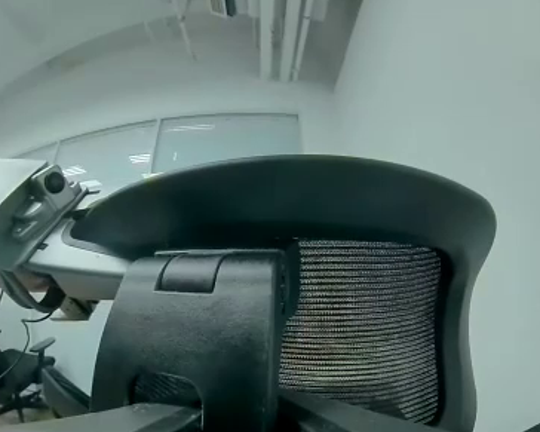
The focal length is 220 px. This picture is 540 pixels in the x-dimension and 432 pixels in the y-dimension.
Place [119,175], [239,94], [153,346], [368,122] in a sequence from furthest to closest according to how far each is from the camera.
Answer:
[239,94]
[119,175]
[368,122]
[153,346]

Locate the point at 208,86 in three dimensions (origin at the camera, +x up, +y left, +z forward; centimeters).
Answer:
(106.2, 47.3, 172.9)

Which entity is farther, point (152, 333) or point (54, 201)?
point (54, 201)

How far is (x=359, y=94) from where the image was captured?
1.249 meters

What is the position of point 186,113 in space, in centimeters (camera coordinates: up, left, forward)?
(81.0, 62.4, 165.3)

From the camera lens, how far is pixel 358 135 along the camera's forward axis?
1.281 m

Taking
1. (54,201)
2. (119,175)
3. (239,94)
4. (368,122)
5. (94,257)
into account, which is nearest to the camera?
(94,257)

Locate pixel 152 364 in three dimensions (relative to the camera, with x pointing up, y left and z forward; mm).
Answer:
(-50, 41, 60)

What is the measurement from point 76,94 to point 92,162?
0.966m

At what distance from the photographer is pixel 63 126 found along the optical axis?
1642 mm

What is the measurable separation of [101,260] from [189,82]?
206.5 cm

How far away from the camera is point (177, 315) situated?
0.069 meters

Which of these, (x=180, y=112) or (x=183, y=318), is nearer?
(x=183, y=318)

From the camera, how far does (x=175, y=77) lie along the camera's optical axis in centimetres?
175.4

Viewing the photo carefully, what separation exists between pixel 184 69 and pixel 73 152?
119.2 cm

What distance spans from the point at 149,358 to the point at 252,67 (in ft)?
7.112

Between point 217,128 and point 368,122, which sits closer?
point 368,122

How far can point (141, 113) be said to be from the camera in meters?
1.655

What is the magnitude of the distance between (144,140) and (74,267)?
180.3cm

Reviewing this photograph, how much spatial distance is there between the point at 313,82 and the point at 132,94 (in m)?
1.508

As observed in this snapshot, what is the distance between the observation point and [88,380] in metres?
1.030

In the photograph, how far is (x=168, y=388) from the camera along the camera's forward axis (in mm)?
58

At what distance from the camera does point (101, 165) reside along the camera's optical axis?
1.531 metres
